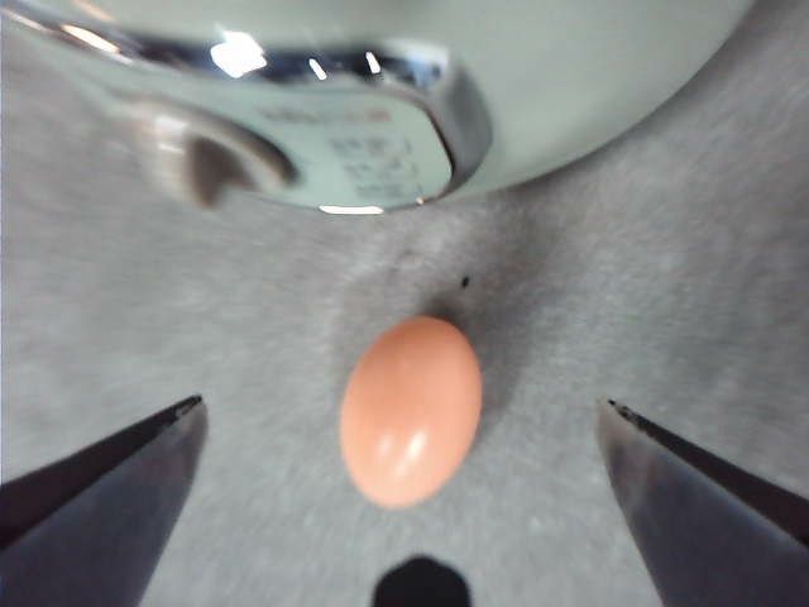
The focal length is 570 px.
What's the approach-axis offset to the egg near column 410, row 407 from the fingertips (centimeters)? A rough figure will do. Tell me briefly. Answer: Approximately 3 centimetres.
